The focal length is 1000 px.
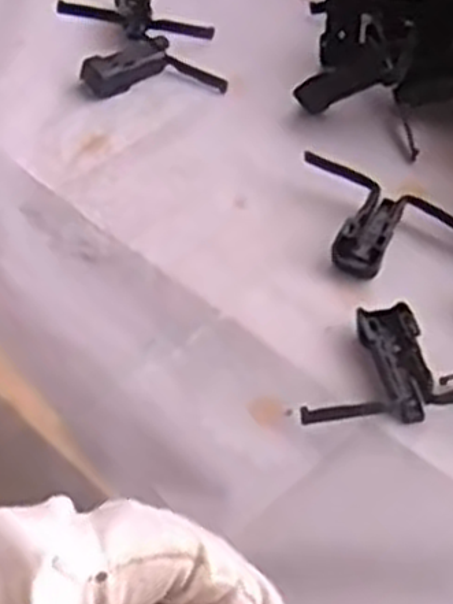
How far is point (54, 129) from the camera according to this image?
0.49 meters

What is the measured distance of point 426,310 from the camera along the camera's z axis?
418mm

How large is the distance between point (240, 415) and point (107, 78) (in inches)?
8.34

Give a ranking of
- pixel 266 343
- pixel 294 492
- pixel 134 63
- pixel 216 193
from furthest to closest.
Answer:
pixel 134 63 > pixel 216 193 > pixel 266 343 > pixel 294 492

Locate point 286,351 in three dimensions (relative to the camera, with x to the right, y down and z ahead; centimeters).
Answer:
(2.4, 1.9, 40.5)

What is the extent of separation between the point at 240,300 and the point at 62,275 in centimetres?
7.6

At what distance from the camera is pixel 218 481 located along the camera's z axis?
35.5cm

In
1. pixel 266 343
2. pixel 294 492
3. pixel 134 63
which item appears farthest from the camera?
pixel 134 63

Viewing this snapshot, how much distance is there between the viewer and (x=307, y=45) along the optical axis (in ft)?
1.71

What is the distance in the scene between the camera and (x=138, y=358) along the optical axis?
1.286 ft

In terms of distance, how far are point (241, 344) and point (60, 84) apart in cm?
18.5

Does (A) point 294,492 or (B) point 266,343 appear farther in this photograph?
(B) point 266,343

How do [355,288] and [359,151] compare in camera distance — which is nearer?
[355,288]

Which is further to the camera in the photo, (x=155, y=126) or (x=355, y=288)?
(x=155, y=126)

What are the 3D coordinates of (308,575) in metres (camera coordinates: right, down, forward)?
(0.026, 0.089, 0.336)

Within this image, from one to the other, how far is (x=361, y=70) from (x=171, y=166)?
104 millimetres

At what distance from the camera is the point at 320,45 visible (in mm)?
517

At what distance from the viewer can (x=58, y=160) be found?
1.546 ft

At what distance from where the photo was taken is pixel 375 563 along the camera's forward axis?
1.128 ft

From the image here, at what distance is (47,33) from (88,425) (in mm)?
243

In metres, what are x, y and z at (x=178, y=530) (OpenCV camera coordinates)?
(-0.013, 0.059, 0.264)

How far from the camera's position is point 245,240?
0.45 m

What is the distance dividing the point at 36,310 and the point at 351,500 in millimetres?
143
